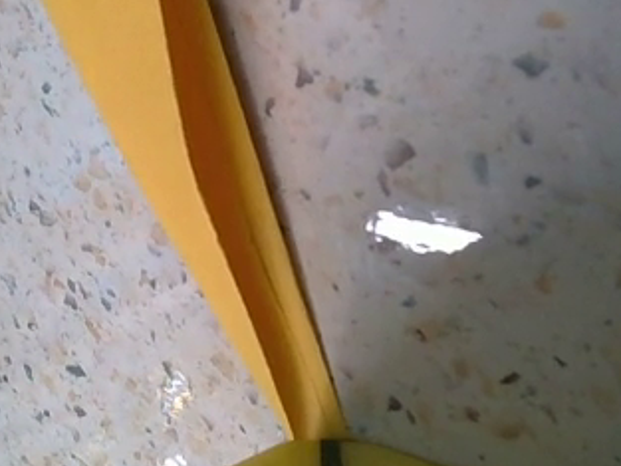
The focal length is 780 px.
Would you say the surface at (320,205) lies more than 1 in from where the camera is?
=> Yes.
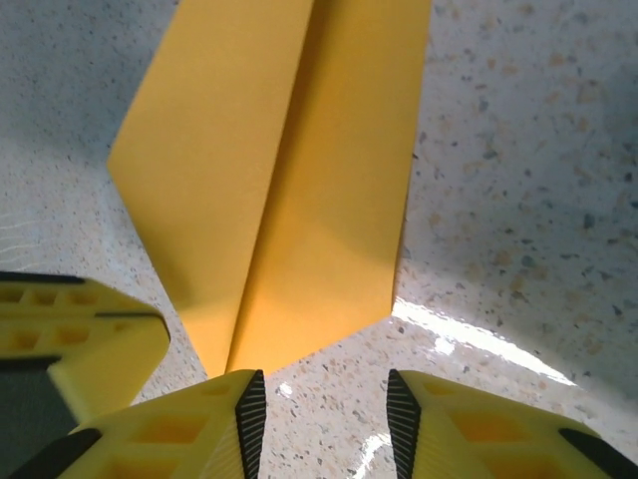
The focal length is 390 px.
Would you say the surface at (571,165) lies more than 2 in from where the camera is?
=> Yes.
